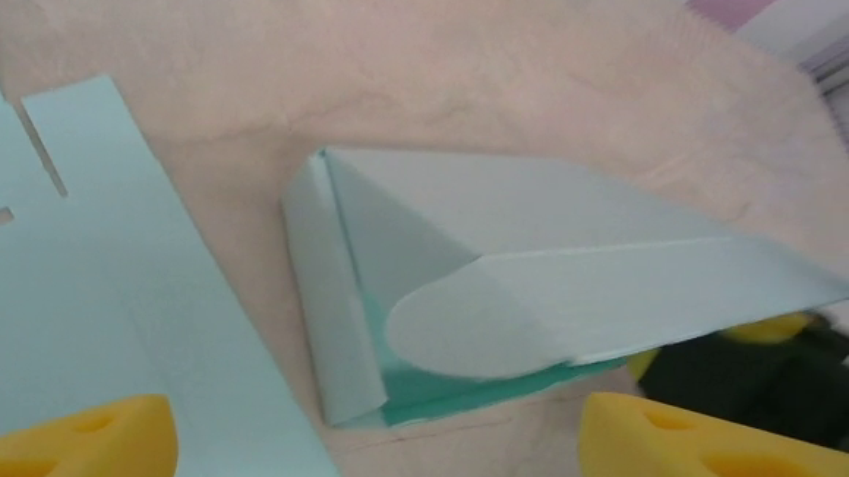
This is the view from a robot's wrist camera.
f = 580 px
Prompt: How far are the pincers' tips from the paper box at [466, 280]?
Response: 6.2 centimeters

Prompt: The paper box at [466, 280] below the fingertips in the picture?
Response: no

